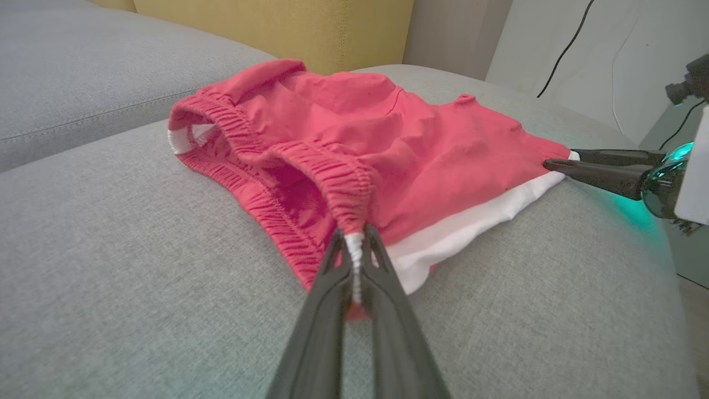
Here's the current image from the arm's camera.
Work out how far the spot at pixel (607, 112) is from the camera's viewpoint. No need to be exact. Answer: 80 cm
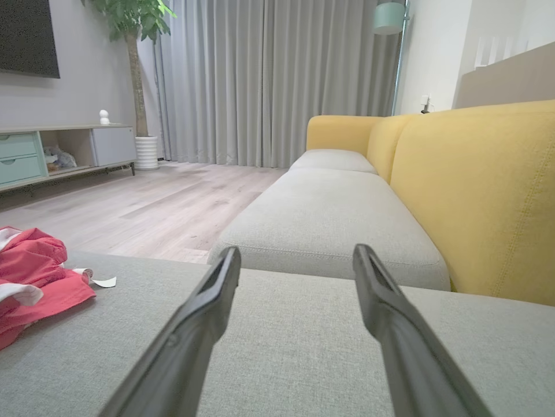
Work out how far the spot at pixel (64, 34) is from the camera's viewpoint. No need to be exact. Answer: 252 cm
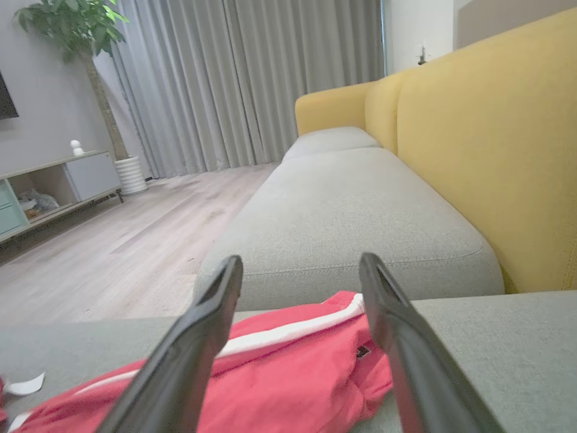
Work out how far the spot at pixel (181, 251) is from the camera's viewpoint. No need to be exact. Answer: 151 cm
